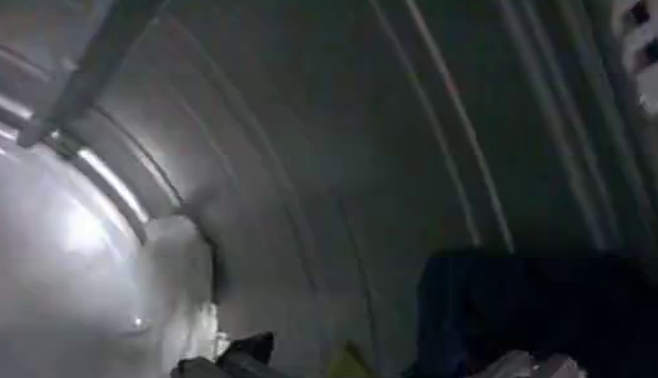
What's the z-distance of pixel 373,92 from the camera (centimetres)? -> Looks like 20.7 cm.
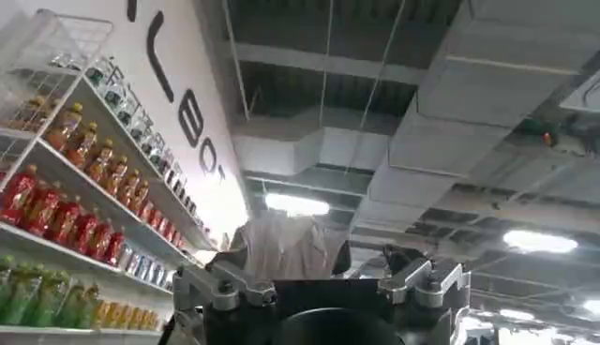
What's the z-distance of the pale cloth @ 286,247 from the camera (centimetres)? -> Looks like 12.9 cm.
